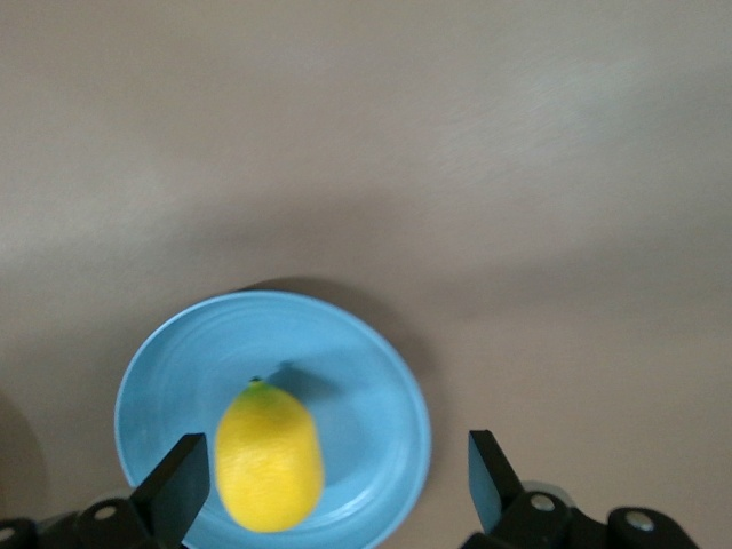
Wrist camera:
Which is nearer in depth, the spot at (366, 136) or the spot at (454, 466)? That would be the spot at (366, 136).
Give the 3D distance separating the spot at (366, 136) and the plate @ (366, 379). 5.9 in
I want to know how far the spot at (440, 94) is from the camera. 10.0 in, roughly.
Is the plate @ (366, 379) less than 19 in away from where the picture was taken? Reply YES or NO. YES.
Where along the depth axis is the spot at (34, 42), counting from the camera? Depth: 10.2 in.
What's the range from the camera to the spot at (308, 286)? It's 11.1 in away.
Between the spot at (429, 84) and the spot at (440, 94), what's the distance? About 0.3 in.
